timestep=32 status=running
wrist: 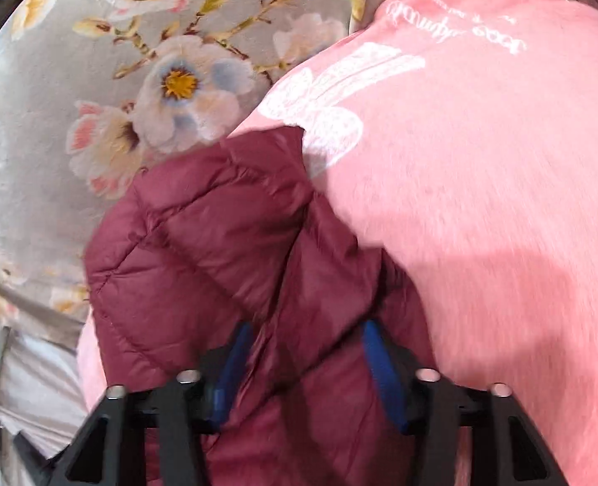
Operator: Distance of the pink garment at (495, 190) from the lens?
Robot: 11.3 cm
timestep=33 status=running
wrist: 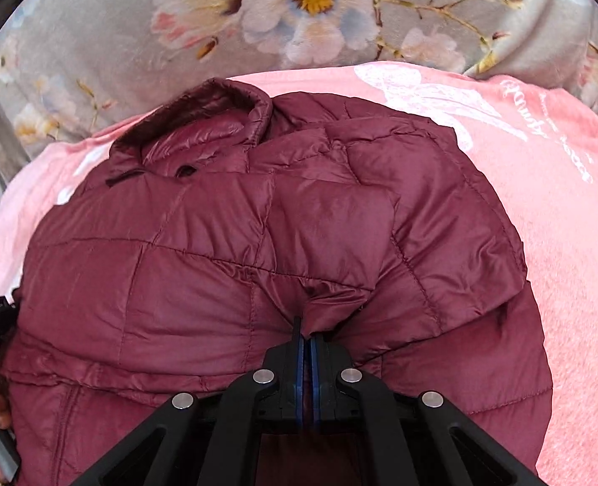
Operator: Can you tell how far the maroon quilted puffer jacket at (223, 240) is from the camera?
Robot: 12.2 cm
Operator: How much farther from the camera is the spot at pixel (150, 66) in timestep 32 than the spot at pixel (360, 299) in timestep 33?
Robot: 18.7 cm
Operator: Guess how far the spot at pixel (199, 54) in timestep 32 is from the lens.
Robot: 31.0 cm
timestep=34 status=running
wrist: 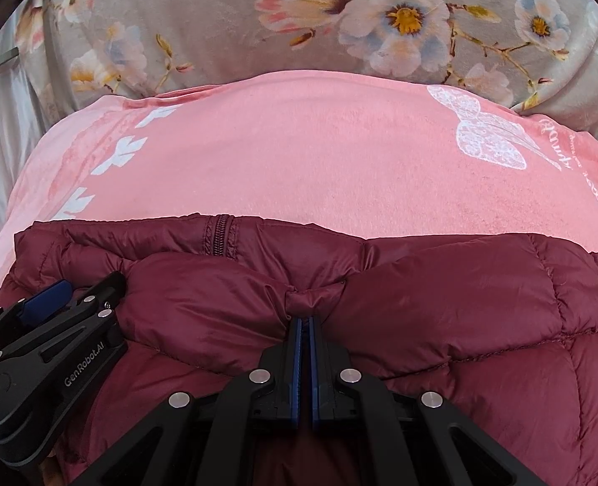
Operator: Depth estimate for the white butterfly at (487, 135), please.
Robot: 28.0 cm
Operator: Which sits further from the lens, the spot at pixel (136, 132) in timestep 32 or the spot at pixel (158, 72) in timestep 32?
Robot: The spot at pixel (136, 132) in timestep 32
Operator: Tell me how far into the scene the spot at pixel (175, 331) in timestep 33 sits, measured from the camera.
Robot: 10.3 cm
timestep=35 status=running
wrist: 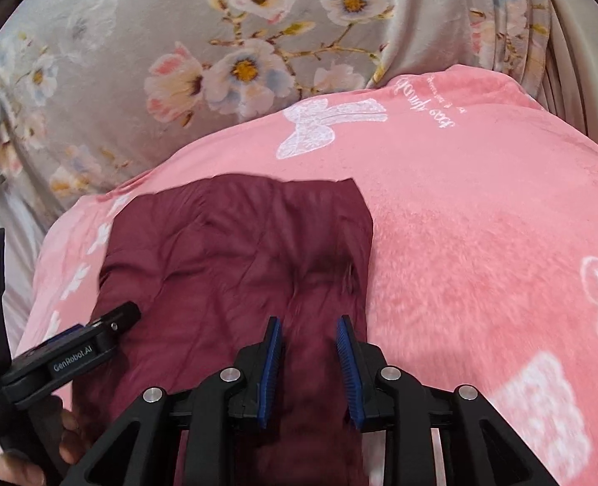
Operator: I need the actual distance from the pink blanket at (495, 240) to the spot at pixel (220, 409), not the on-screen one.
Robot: 21.3 cm
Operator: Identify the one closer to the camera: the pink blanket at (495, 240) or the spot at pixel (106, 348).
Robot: The spot at pixel (106, 348)
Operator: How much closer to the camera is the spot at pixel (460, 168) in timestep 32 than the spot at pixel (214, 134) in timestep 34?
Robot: 19.0 cm
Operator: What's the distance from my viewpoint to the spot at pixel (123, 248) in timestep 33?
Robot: 12.4 cm
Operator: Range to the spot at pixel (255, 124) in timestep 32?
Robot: 39.0 cm
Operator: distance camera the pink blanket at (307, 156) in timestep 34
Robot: 25.7 cm
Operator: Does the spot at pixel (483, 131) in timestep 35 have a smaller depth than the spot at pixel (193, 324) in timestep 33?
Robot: No
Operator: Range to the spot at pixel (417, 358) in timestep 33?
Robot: 8.5 cm
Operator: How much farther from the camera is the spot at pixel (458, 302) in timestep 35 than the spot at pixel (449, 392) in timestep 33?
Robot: 6.9 cm
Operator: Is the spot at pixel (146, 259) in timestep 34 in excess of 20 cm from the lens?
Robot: No
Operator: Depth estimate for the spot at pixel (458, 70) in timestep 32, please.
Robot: 16.5 cm
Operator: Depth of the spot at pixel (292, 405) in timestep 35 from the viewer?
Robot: 10.2 cm
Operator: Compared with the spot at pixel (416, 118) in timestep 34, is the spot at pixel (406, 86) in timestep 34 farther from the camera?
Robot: Yes
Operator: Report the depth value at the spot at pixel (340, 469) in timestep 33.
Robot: 6.9 cm
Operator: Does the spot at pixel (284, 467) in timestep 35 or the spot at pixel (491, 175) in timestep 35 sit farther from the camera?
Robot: The spot at pixel (491, 175) in timestep 35
